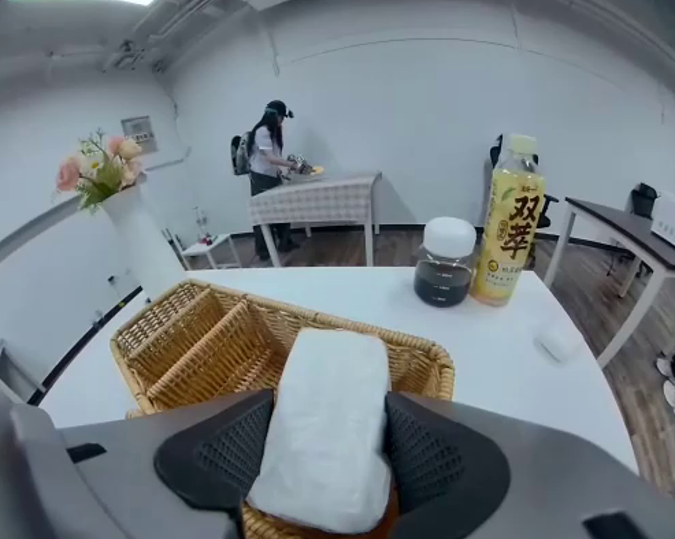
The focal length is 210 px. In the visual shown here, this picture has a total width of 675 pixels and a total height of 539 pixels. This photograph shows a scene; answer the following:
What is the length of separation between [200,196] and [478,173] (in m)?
3.613

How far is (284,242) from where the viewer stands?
91.75 inches

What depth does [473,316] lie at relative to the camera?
23.5 cm

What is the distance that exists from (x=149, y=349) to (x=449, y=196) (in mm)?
2518

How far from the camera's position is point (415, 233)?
2297 millimetres

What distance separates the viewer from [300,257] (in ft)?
7.436

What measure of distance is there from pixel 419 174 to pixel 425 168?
0.080 m

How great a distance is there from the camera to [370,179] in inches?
55.77

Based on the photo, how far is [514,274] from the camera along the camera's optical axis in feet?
0.697

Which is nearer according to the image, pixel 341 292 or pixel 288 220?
pixel 341 292

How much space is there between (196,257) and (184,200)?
879mm

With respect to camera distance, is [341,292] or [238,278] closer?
[341,292]

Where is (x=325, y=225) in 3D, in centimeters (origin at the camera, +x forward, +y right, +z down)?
(276.9, -16.4, -60.6)

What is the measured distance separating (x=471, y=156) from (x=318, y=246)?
1933 millimetres

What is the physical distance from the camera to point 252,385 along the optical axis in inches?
7.47

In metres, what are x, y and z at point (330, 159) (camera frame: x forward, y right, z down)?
(2.180, -0.069, -1.235)

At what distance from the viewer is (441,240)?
0.220m

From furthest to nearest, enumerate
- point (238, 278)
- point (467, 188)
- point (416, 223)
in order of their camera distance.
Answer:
point (416, 223) → point (467, 188) → point (238, 278)

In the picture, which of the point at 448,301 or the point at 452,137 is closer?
the point at 448,301

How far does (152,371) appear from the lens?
14.5 centimetres

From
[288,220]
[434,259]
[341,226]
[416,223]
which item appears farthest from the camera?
[341,226]

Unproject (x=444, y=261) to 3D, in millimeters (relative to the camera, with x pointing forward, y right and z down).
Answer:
(226, 124, -10)

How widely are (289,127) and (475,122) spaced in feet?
6.356
